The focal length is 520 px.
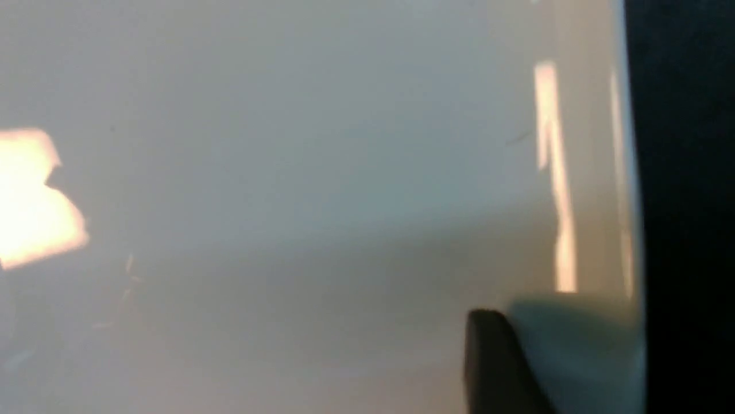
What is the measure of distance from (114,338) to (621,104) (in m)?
0.149

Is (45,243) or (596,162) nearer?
(596,162)

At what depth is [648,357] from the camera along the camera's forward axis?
121mm

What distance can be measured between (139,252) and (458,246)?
8.9 centimetres

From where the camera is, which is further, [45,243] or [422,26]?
[45,243]

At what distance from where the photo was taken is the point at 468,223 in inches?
4.95

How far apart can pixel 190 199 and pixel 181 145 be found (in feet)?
0.047

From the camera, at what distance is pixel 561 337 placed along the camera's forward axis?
0.125 m

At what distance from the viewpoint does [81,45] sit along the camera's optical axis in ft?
0.449

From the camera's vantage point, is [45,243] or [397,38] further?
[45,243]

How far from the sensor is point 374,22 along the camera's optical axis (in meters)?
0.120

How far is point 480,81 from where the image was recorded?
0.391 feet

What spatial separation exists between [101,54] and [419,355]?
11.3 cm

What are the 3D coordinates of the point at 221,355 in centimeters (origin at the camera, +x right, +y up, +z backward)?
(-4.4, -3.9, -14.7)

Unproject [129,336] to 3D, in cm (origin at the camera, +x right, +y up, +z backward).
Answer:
(-7.3, -3.5, -15.3)

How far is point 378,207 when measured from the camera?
5.09 inches

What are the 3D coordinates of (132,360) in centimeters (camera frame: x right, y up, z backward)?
(-7.2, -4.2, -15.4)

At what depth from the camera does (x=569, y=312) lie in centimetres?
12.4

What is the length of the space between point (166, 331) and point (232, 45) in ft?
0.269

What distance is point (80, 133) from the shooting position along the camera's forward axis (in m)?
0.142

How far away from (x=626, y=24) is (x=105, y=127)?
13.0cm
